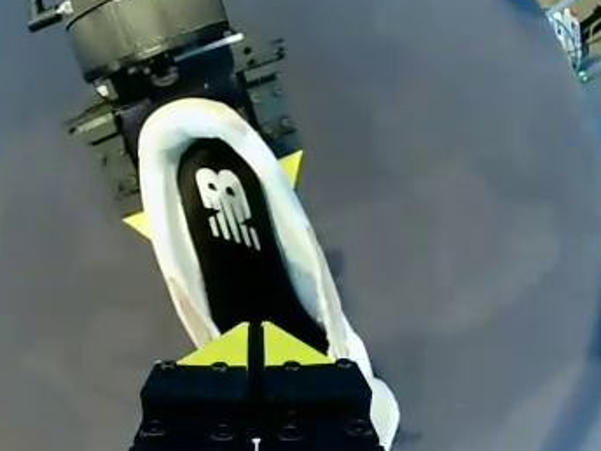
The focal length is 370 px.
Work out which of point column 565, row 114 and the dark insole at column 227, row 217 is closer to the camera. The closer one is the dark insole at column 227, row 217.
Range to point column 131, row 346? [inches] It's roughly 10.2 in from the lens.
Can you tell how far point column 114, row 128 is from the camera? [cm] It's roughly 18.6 cm from the lens.
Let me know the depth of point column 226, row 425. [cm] It's roughly 7.2 cm from the lens.
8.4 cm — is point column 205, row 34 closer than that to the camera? no
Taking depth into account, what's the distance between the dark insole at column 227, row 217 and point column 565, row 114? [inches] 14.3 in
